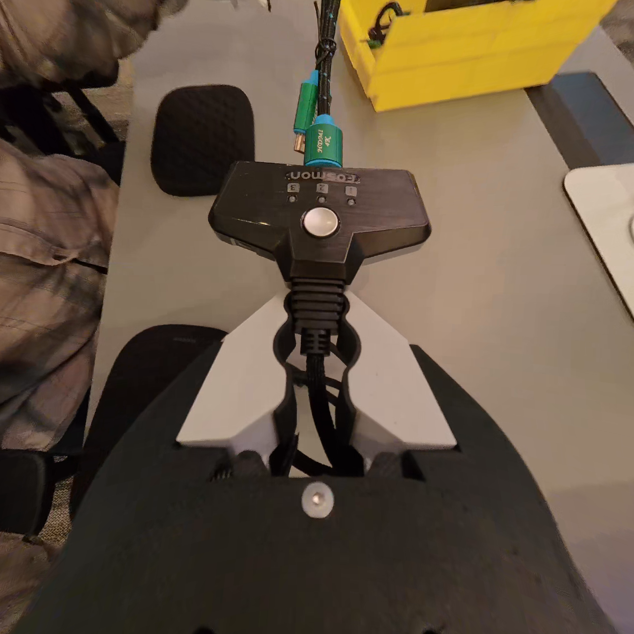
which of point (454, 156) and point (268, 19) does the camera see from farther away Point (268, 19)
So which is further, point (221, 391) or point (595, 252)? Point (595, 252)
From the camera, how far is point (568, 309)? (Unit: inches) ~11.1 in
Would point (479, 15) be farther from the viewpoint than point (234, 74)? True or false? False
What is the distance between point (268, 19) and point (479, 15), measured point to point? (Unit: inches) ~13.9 in
